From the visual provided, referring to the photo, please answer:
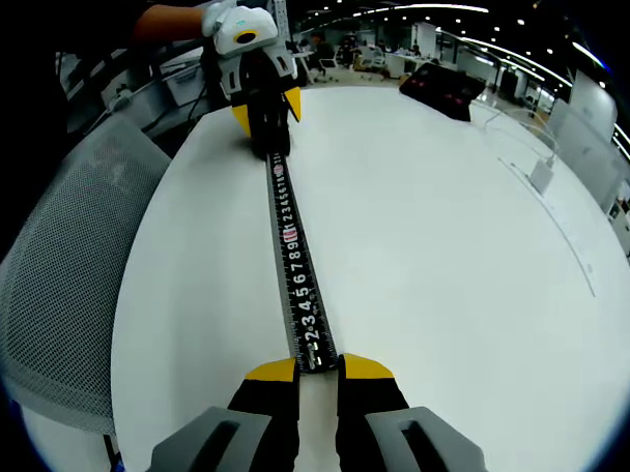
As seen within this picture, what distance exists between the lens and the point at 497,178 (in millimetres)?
239

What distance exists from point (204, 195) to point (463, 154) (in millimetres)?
379

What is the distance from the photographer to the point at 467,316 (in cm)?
13.0

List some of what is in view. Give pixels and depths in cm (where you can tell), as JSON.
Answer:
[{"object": "mesh office chair", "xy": [62, 276]}, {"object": "case", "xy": [263, 119], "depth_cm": 24.3}]

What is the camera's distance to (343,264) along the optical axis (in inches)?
6.58

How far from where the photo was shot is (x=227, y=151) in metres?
0.30

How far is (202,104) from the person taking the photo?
93.2 centimetres

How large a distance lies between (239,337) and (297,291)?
54 millimetres

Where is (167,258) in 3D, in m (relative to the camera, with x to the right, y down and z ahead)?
(-0.148, 0.020, 0.184)

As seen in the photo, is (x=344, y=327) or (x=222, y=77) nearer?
(x=344, y=327)

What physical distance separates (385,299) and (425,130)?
322 millimetres

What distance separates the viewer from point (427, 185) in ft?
0.73

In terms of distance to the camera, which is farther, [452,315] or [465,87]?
[465,87]

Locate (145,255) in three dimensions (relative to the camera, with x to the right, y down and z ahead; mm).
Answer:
(-187, 18, 189)

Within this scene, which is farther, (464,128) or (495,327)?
(464,128)

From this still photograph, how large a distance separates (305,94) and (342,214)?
43.2cm

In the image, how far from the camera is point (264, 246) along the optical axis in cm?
18.3

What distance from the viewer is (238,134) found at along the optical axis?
0.35 metres
